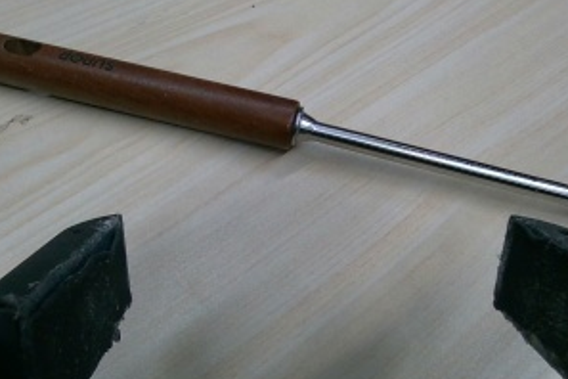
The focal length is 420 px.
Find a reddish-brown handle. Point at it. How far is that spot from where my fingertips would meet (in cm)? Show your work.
Where the fingertips would meet: at (310, 234), depth ≈ 11.4 cm
Reddish-brown handle: at (203, 106), depth ≈ 15.0 cm
Forward = object depth − fingertip depth = 15.0 − 11.4 = 3.6 cm
Right of the fingertips ≈ -3.6 cm
Down from the fingertips ≈ -4.4 cm
Total distance = √(forward² + right² + down²) = √(3.6² + (-3.6)² + (-4.4)²) = 6.7 cm
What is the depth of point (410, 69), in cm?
18.0
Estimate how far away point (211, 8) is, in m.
0.197
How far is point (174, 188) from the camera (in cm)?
15.0
